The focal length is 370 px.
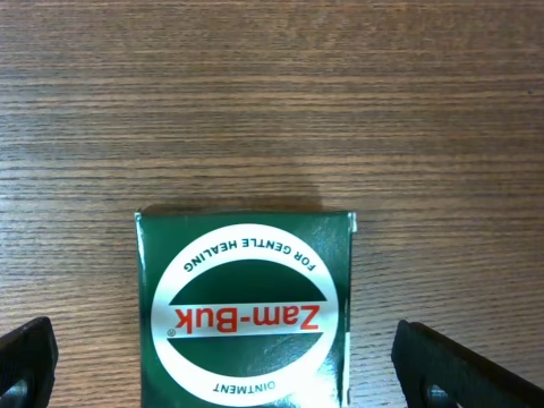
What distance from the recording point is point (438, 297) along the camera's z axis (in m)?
0.15

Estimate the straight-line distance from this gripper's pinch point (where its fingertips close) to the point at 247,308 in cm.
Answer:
1.4

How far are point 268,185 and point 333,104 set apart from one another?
0.04 meters

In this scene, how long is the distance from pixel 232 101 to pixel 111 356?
102mm

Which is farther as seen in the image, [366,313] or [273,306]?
[366,313]

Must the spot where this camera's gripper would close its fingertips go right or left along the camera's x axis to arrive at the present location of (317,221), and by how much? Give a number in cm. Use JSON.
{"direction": "right", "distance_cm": 2.3}

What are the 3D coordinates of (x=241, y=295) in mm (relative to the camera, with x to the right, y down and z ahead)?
(-9, 27, 107)

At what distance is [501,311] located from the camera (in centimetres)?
15.6

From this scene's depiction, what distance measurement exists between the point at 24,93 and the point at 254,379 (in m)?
0.12

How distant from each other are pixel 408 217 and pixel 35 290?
140mm

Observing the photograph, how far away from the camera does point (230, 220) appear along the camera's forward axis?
10.7 cm

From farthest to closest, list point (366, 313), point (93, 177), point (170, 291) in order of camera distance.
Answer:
point (366, 313) > point (93, 177) > point (170, 291)

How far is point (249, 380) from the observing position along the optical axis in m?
0.11

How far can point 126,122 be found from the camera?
0.12 metres

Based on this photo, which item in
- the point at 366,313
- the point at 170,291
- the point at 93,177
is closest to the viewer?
the point at 170,291

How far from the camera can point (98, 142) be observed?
0.12 meters

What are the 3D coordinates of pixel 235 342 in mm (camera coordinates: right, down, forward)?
(-11, 41, 107)

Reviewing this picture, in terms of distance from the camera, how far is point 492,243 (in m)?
0.15

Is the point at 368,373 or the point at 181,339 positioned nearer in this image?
the point at 181,339

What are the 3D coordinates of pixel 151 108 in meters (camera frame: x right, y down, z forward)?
(-0.043, -0.034, 0.125)

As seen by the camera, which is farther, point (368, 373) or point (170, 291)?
point (368, 373)

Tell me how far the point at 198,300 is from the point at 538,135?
145mm

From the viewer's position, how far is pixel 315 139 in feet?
0.45

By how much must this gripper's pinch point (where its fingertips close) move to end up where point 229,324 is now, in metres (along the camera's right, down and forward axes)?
(-0.003, 0.001, 0.012)

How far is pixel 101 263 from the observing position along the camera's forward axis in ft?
0.41

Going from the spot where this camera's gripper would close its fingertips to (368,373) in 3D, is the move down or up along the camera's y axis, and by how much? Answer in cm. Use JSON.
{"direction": "down", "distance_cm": 3.2}

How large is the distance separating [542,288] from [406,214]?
0.07 m
